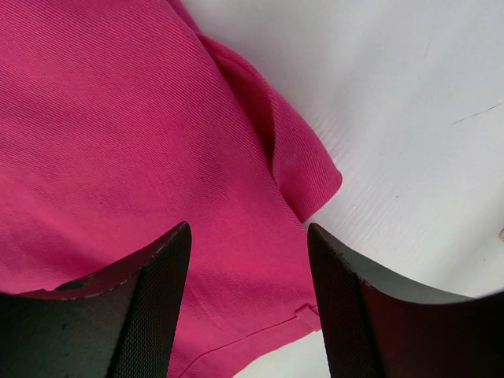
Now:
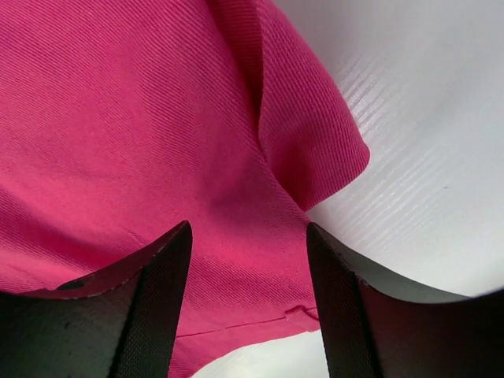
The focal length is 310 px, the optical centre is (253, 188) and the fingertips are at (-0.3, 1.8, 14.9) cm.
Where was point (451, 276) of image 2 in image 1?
[412, 268]
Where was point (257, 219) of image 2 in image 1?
[269, 232]
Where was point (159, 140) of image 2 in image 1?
[200, 179]
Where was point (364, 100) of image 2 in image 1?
[333, 141]
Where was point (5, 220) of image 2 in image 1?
[62, 259]
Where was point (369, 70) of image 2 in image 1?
[333, 122]
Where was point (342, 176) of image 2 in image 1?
[325, 194]
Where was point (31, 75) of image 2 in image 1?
[103, 143]
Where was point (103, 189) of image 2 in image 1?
[152, 222]
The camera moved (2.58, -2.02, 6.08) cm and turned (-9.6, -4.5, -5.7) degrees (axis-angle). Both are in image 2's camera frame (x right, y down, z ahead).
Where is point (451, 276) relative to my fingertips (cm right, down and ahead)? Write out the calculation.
In image 1: (412, 268)
Lens distortion: small
Corrected for the turn = (412, 268) rotated by (9.6, 4.5, 5.7) degrees = (432, 233)
Shift in y = 233 - 276 = -43 px
Pixels from centre = 233 - 188 = 45 px
Depth = (focal length * move down - pixels from centre * move ahead) / shift = (310 * (-2.02) - 45 * 6.08) / (-43) = (-626.2 - 273.6) / (-43) = -899.8 / (-43) = 20.9 cm
Right of the camera ~ 13.6 cm
Down from the camera ~ 6.0 cm
Offset = (right, down, depth) - fingertips = (13.6, 6.0, 20.9) - (-0.3, 1.8, 14.9) = (13.9, 4.2, 6.0) cm
Is that point where the fingertips would close? no
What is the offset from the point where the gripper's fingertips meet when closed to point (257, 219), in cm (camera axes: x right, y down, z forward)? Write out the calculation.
In image 1: (269, 232)
Lens distortion: small
Corrected for the turn = (269, 232) rotated by (9.6, 4.5, 5.7) degrees = (291, 183)
Shift in y = 183 - 219 = -36 px
Pixels from centre = 183 - 188 = -5 px
Depth = (focal length * move down - pixels from centre * move ahead) / shift = (310 * (-2.02) - (-5) * 6.08) / (-36) = (-626.2 - (-30.4)) / (-36) = -595.8 / (-36) = 16.5 cm
Right of the camera = (x - centre x) * depth / focal length = (257 - 253) * 16.5 / 310 = 0.2 cm
Down from the camera = (y - centre y) * depth / focal length = (219 - 188) * 16.5 / 310 = 1.6 cm
Offset = (right, down, depth) - fingertips = (0.2, 1.6, 16.5) - (-0.3, 1.8, 14.9) = (0.5, -0.2, 1.6) cm
Is that point where the fingertips would close? maybe
